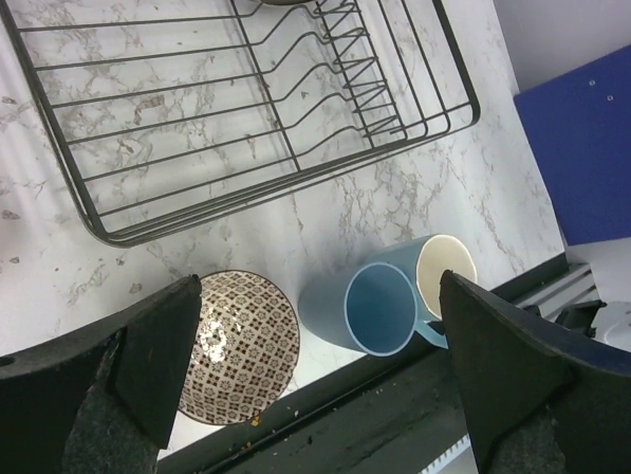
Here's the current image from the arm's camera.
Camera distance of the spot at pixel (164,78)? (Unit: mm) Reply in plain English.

From the lens, the spot at pixel (164,78) is about 386mm away.

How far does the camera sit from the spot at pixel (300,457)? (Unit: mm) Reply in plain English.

In camera coordinates, the spot at pixel (300,457) has a depth of 398mm.

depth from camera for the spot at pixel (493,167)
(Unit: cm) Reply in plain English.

From the lens, the spot at pixel (493,167) is about 63.8cm away.

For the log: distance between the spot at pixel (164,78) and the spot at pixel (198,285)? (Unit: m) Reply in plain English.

The spot at pixel (164,78) and the spot at pixel (198,285) sit about 0.305m from each other.

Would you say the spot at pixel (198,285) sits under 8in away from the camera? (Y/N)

Y

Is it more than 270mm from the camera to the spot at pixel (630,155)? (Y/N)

Y

